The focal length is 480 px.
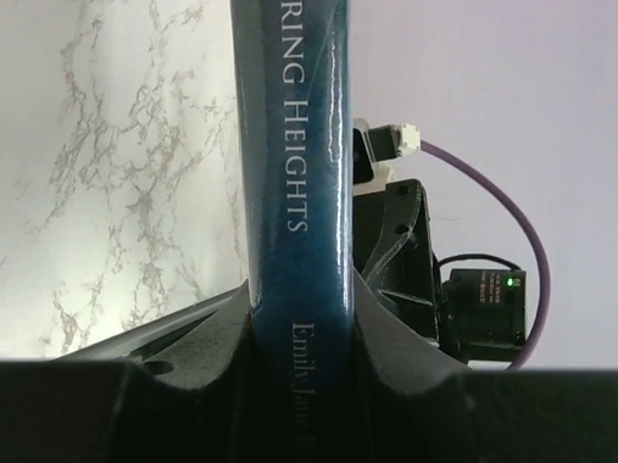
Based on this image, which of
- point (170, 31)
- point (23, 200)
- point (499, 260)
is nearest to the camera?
point (23, 200)

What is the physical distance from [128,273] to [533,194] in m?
0.558

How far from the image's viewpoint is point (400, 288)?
0.946ft

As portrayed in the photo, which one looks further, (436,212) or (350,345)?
(436,212)

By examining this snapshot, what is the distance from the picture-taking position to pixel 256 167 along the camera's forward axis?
86 millimetres

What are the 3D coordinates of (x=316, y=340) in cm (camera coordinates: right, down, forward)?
(0.1, 2.1, 9.4)

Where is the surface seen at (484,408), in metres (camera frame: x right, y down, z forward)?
(0.014, 0.014, 0.039)

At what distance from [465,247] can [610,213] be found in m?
0.200

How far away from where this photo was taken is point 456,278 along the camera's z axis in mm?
347

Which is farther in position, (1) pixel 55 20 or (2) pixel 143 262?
(2) pixel 143 262

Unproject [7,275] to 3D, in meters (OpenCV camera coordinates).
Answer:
(-0.196, 0.029, 0.309)

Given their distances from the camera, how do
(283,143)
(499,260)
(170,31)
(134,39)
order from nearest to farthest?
(283,143), (134,39), (170,31), (499,260)

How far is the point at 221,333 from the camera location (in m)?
0.096

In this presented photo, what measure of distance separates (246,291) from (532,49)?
2.266 feet

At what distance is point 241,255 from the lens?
619 mm

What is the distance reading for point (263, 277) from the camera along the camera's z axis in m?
0.092

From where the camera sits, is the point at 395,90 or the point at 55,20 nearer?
the point at 55,20

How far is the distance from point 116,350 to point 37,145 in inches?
7.09

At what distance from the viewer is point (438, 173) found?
724 mm

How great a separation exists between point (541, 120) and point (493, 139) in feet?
0.228

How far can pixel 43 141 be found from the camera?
319 millimetres

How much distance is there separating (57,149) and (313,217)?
1.003ft

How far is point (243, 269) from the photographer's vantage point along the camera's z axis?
24.62 inches
